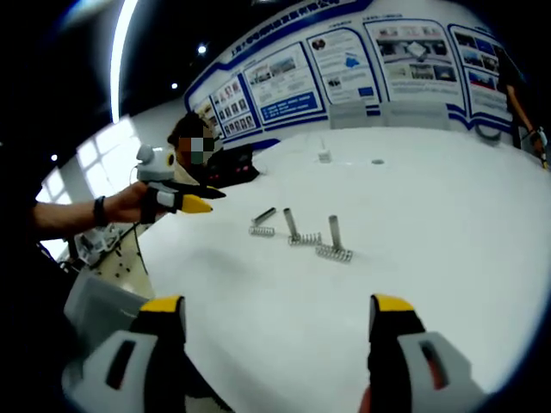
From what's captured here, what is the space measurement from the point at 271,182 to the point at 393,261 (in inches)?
16.52

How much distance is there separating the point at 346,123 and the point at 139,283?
2.997 m

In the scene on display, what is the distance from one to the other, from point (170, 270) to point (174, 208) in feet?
0.581

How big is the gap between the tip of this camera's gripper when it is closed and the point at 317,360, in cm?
8.8

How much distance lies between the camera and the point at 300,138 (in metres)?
1.037

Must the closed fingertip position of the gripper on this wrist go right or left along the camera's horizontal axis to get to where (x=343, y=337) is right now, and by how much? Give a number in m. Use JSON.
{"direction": "right", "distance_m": 0.062}

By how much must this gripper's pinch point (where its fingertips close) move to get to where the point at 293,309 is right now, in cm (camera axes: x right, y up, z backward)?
(1.3, -5.1, -6.6)

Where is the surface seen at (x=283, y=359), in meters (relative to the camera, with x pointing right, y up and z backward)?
(0.005, -0.150, -0.141)

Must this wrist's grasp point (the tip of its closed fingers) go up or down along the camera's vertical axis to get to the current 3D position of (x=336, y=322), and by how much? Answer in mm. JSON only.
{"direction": "down", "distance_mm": 54}

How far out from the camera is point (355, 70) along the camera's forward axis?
1.408 meters

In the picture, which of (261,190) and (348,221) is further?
(261,190)

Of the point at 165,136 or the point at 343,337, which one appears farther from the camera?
the point at 165,136

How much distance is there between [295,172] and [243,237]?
0.300 meters

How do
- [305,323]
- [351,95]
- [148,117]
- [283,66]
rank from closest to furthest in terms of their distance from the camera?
[305,323], [351,95], [283,66], [148,117]

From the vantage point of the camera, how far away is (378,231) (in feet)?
0.808

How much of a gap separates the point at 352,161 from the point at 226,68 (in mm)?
3177

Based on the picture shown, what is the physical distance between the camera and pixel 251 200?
1.586 feet

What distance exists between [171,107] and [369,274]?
5.098 m

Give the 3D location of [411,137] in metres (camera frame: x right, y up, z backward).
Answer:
(0.570, 0.325, -0.566)

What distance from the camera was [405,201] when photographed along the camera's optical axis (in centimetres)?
27.8

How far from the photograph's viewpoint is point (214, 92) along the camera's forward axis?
2.834 metres

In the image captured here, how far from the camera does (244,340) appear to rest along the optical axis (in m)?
0.170

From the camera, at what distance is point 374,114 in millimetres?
1635

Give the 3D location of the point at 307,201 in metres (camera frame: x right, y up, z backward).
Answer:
(0.063, 0.025, -0.386)

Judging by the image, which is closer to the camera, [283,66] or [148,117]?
[283,66]

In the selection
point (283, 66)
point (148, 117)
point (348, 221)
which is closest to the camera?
point (348, 221)

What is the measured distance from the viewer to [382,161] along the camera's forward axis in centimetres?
44.6
